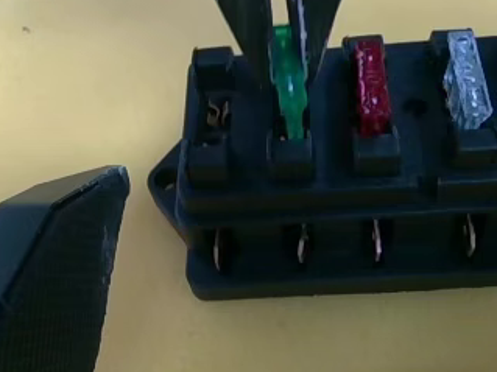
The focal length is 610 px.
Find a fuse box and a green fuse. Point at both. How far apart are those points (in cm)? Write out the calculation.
Fuse box: at (385, 181), depth ≈ 11.3 cm
Green fuse: at (284, 64), depth ≈ 10.9 cm
Difference across the image ≈ 2.8 cm
Depth difference = 11.3 - 10.9 = 0.4 cm
Total distance = sqrt(difference across the image^2 + depth difference^2) = sqrt(2.8^2 + 0.4^2) = 2.8 cm
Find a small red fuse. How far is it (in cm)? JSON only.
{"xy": [368, 52], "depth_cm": 12.4}
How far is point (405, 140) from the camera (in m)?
0.119
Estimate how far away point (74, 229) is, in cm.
7.8
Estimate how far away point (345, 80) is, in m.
0.128
